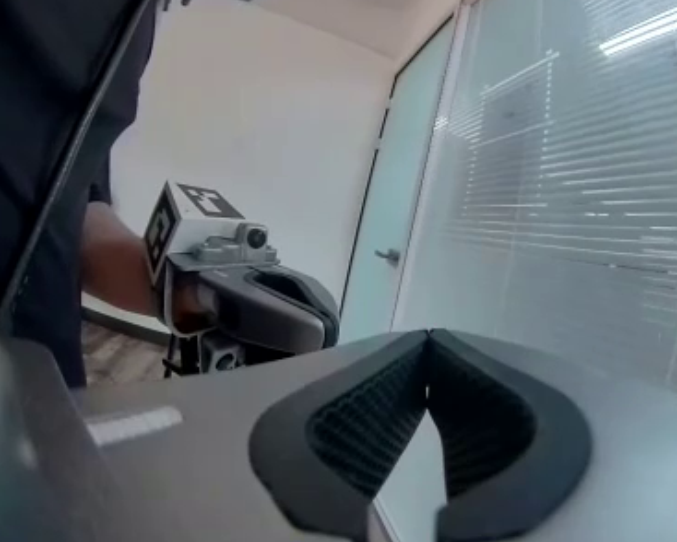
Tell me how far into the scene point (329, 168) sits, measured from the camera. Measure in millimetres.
1700 mm

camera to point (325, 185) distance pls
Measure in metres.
1.721 m

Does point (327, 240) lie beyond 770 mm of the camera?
yes

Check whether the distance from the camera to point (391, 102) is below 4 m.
yes

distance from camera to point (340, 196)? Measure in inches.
68.9 in

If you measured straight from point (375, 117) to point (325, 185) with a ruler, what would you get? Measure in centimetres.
57.2 cm

